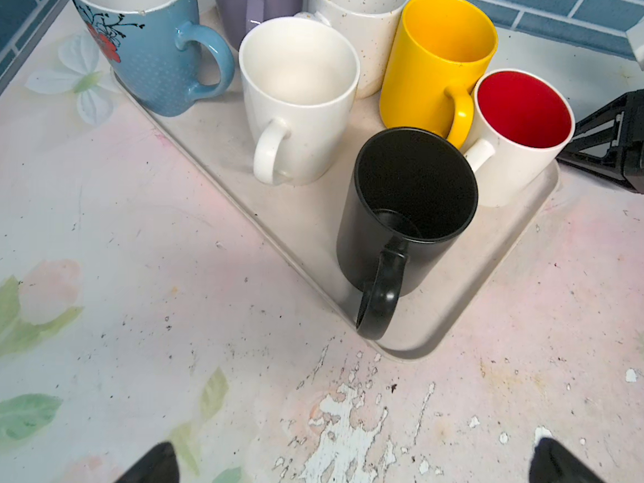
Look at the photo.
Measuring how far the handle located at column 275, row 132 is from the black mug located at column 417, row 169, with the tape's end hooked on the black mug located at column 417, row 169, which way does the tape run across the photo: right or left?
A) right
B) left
B
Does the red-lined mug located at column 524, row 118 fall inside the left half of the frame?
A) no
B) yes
A
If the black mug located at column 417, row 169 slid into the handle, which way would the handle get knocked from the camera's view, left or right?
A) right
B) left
B
